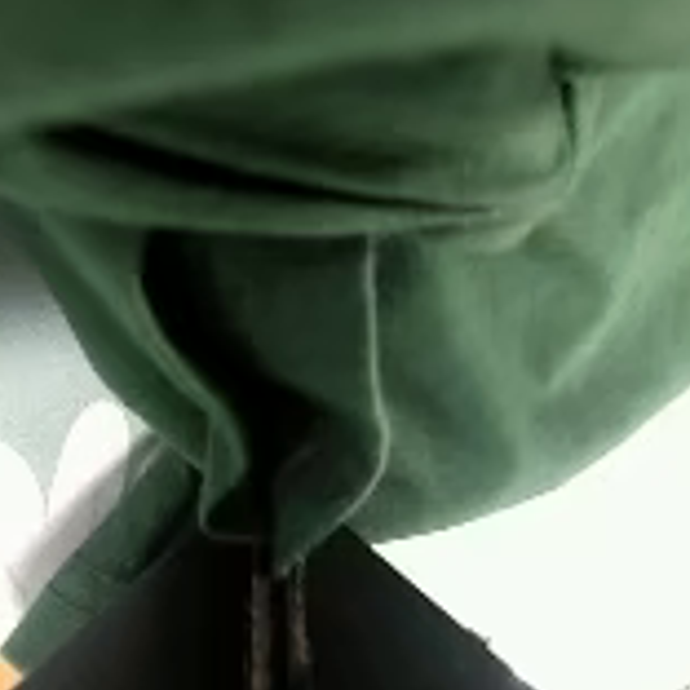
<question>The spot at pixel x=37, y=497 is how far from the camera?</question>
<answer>around 172 mm</answer>
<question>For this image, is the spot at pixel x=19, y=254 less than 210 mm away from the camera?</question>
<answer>yep</answer>
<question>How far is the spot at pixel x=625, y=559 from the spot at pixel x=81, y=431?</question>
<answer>around 242 mm</answer>
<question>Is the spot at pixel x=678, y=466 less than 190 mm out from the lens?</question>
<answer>nope</answer>
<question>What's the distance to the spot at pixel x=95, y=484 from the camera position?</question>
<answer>around 179 mm</answer>
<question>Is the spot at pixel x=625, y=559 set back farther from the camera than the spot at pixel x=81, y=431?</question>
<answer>yep</answer>
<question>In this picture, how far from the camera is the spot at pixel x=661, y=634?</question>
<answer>around 431 mm</answer>
